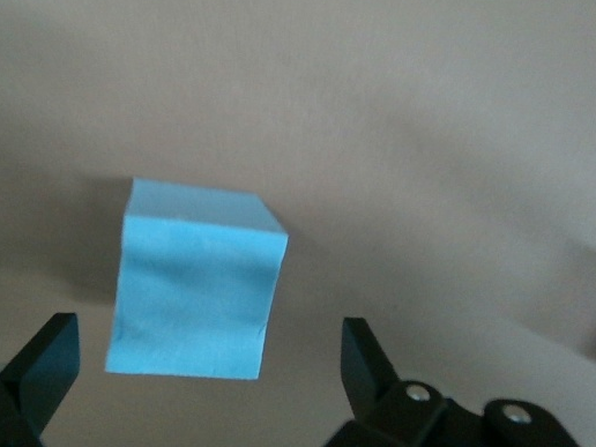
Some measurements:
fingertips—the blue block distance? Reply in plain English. Straight-line range from the fingertips to the blue block: 2.8 centimeters.
